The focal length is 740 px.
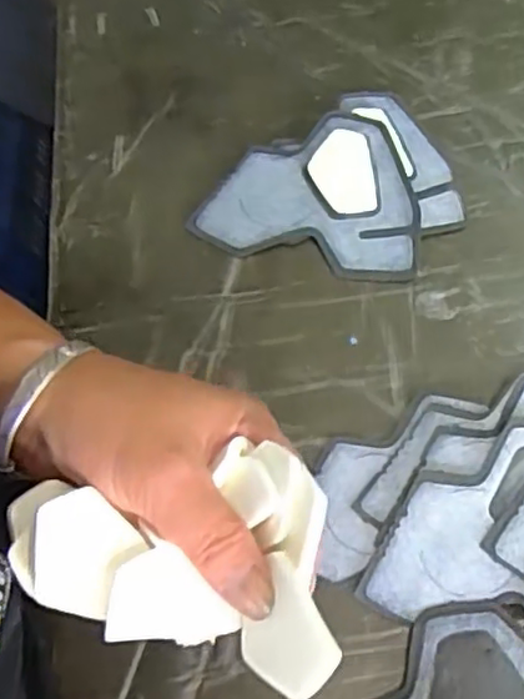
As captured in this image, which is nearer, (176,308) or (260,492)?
(260,492)

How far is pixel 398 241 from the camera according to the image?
15.86 inches

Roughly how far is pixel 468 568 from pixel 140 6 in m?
0.40

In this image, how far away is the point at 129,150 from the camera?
0.46 m

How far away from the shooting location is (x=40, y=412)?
0.30 meters

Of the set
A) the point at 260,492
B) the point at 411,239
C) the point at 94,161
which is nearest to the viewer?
the point at 260,492

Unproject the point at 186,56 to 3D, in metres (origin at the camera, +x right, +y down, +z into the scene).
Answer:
(-0.046, -0.188, 0.475)

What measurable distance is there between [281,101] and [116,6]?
0.13m

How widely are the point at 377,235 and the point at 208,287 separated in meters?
0.10

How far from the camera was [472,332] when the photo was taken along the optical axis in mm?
381

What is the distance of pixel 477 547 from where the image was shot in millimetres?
333

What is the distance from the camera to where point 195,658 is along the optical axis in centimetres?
35.2

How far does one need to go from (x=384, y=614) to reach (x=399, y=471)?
0.211 feet

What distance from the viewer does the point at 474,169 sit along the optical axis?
412 mm

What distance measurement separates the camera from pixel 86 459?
288 millimetres

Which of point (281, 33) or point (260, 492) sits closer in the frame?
point (260, 492)

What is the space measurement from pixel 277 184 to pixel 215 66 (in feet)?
0.33

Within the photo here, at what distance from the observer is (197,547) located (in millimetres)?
277

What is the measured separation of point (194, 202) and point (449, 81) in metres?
0.17

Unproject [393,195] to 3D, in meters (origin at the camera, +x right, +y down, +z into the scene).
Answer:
(0.076, -0.089, 0.412)

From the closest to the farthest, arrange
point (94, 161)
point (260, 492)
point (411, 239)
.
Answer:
1. point (260, 492)
2. point (411, 239)
3. point (94, 161)

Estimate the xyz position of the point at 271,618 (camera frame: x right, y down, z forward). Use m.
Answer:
(0.006, 0.094, 0.274)
